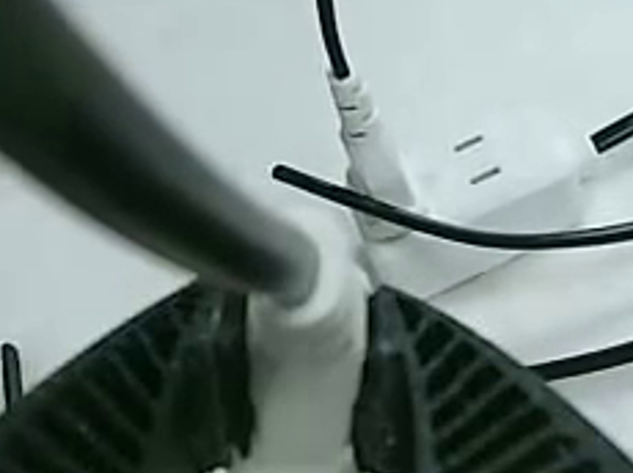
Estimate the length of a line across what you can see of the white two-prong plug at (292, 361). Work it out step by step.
Physical size ~ 1.1 cm
Endpoints: (250, 358), (362, 367)
Size in the image = sqrt((362 - 250)**2 + (367 - 358)**2) = 112 px
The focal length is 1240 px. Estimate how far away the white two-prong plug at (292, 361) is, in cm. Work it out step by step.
Distance from the camera = focal length * physical size / size in the image = 1240 * 1.1 / 112 = 12.2 cm
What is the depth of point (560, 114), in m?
0.316
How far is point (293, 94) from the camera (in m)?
0.361
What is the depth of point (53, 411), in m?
0.108
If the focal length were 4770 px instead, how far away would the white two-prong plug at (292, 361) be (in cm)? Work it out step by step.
Distance from the camera = focal length * physical size / size in the image = 4770 * 1.1 / 112 = 46.8 cm
